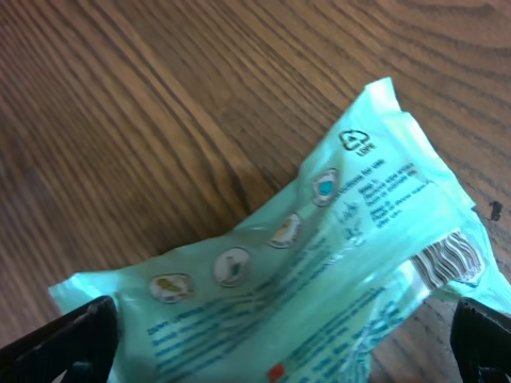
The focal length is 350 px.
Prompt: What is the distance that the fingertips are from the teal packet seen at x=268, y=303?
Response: 0.2in

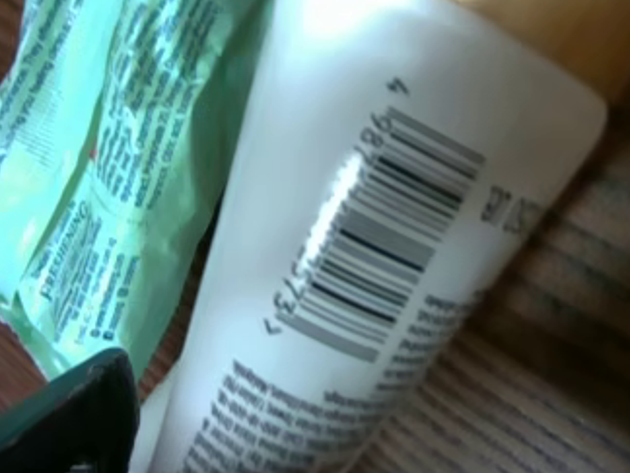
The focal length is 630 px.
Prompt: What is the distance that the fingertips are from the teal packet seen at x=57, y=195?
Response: 2.7in

